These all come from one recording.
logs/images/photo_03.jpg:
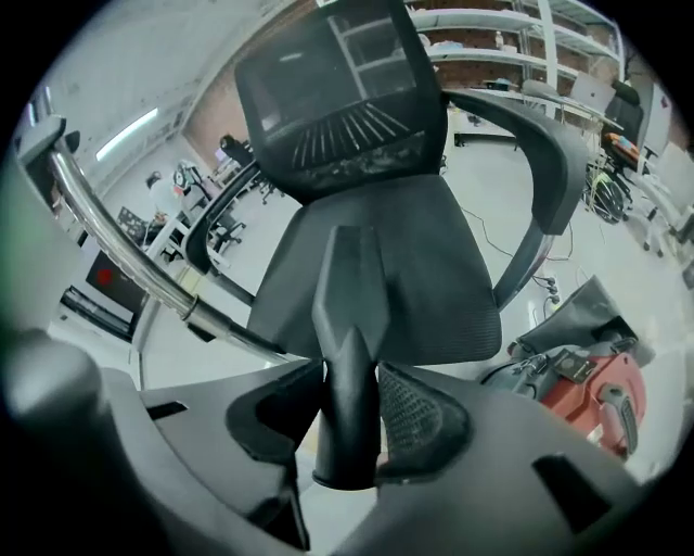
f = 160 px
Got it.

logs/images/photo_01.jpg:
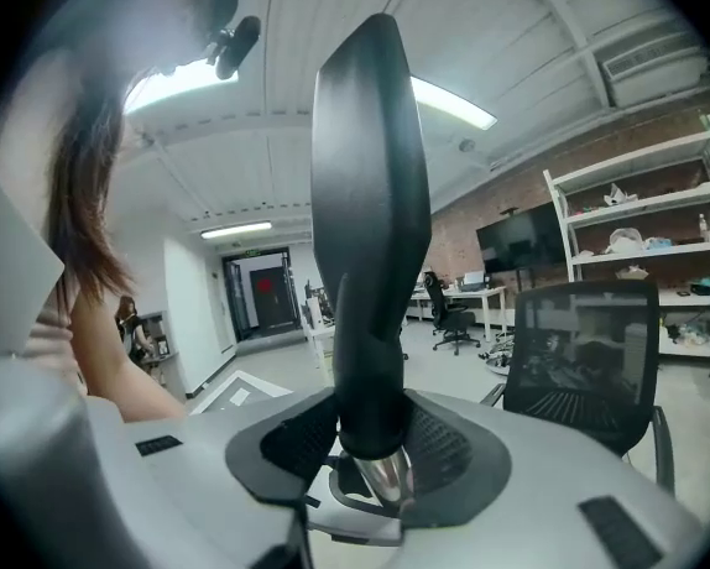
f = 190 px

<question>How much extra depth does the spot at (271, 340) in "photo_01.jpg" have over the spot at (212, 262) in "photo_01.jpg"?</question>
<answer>approx. 27.9 inches</answer>
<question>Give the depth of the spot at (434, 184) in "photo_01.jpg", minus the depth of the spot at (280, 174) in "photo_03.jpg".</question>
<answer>120.3 inches</answer>
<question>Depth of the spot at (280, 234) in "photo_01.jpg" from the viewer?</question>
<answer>approx. 186.7 inches</answer>
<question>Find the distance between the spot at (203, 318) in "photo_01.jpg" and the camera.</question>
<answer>approx. 121.5 inches</answer>
